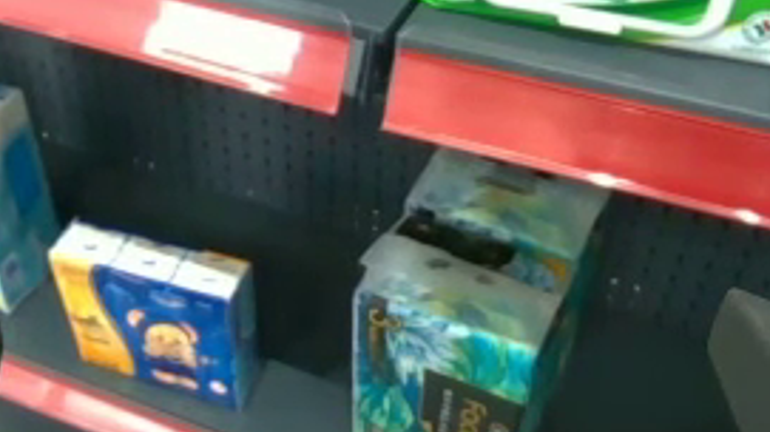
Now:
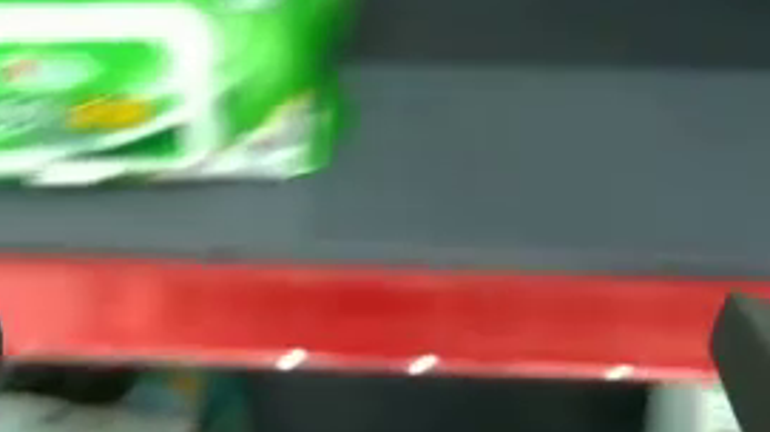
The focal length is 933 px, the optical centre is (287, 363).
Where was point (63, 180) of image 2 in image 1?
[583, 26]
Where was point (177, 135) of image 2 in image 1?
[701, 1]
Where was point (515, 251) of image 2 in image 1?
out of view
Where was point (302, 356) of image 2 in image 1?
[749, 214]
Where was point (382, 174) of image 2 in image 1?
out of view
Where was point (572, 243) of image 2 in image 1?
out of view
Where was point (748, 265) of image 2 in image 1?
out of view
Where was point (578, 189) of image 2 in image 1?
out of view
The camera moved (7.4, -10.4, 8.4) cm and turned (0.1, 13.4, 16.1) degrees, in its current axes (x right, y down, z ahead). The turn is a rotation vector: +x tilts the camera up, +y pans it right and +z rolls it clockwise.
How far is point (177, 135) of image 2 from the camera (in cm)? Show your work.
Match in image 1: (701, 1)
Lens distortion: small
Without the rotation = (701, 1) rotated by (-0.1, -13.4, -16.1) degrees = (357, -41)
Disparity in x = 357 − 177 = 180 px
Pixels from centre = 357 − 287 = 70 px
Depth = (focal length × move right − pixels from centre × move ahead) ÷ disparity = (933 × 7.4 − 70 × 8.4) ÷ 180 = (6904.2 − 588) ÷ 180 = 6316.2 ÷ 180 = 35.1 cm
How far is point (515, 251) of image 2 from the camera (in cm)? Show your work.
Match in image 1: out of view, so can't triangulate
Estimated depth ≈ 34.6 cm
